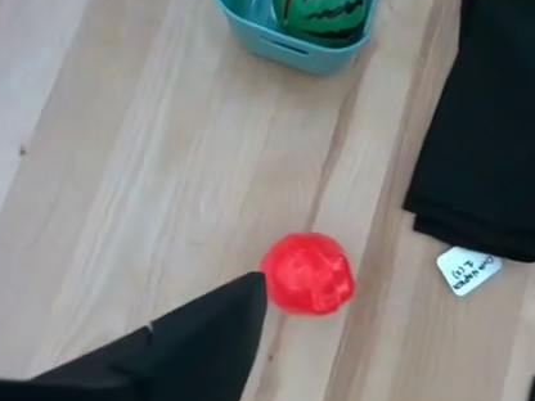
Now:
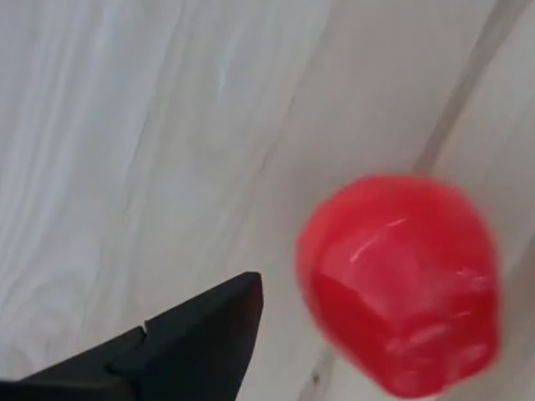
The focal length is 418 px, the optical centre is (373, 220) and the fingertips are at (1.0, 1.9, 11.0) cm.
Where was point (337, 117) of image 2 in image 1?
[263, 216]
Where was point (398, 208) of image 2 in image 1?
[303, 244]
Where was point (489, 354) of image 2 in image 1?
[351, 291]
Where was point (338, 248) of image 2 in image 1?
[282, 264]
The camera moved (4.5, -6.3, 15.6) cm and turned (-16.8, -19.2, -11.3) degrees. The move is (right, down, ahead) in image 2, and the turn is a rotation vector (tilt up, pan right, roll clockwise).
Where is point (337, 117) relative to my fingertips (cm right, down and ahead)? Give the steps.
Match in image 1: (263, 216)
Lens distortion: small
With the camera's turn undone = (263, 216) rotated by (16.8, 19.2, 11.3) degrees = (419, 83)
Disparity in x = 419 - 337 = 82 px
Pixels from centre = 419 - 373 = 46 px
Depth = (focal length × move right - pixels from centre × move ahead) / disparity = (418 × 4.5 - 46 × 15.6) / 82 = (1881 - 717.6) / 82 = 1163.4 / 82 = 14.2 cm
Right of the camera = (x - centre x) × depth / focal length = (337 - 373) × 14.2 / 418 = -1.2 cm
Down from the camera = (y - centre y) × depth / focal length = (117 - 220) × 14.2 / 418 = -3.5 cm
From the fingertips = (right, down, depth) - fingertips = (-1.2, -3.5, 14.2) - (1.0, 1.9, 11.0) = (-2.2, -5.4, 3.2) cm
Would the fingertips close on that exact spot? no
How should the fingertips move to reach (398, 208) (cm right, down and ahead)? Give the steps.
Match in image 1: (303, 244)
Lens distortion: small
With the camera's turn undone = (303, 244) rotated by (16.8, 19.2, 11.3) degrees = (454, 119)
Disparity in y = 119 - 208 = -89 px
Pixels from centre = 119 - 220 = -101 px
Depth = (focal length × move down - pixels from centre × move ahead) / disparity = (418 × (-6.3) - (-101) × 15.6) / (-89) = (-2633.4 - (-1575.6)) / (-89) = -1057.8 / (-89) = 11.9 cm
Right of the camera = (x - centre x) × depth / focal length = (398 - 373) × 11.9 / 418 = 0.7 cm
Down from the camera = (y - centre y) × depth / focal length = (208 - 220) × 11.9 / 418 = -0.3 cm
From the fingertips = (right, down, depth) - fingertips = (0.7, -0.3, 11.9) - (1.0, 1.9, 11.0) = (-0.3, -2.2, 0.9) cm
Would the fingertips close on that exact spot? no
